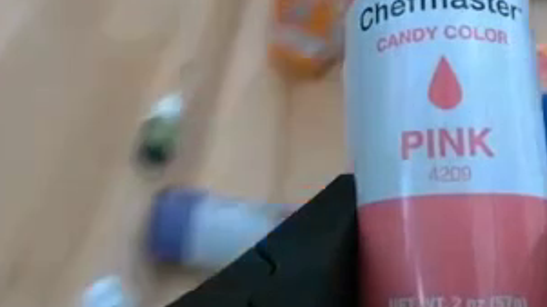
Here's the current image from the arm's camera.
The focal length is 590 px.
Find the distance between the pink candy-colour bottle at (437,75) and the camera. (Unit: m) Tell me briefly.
From the viewpoint of this photo, the pink candy-colour bottle at (437,75) is 0.084 m away.

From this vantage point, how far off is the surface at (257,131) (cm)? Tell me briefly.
The surface at (257,131) has a depth from the camera of 38.0 cm.

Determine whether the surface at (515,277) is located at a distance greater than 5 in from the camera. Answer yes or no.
no

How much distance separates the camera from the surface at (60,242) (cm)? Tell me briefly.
The surface at (60,242) sits 31.8 cm from the camera.

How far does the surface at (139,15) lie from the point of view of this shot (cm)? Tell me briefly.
Seen from the camera, the surface at (139,15) lies at a depth of 44.1 cm.

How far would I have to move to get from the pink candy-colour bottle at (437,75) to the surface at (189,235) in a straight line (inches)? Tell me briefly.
From the pink candy-colour bottle at (437,75) to the surface at (189,235) it is 8.8 in.

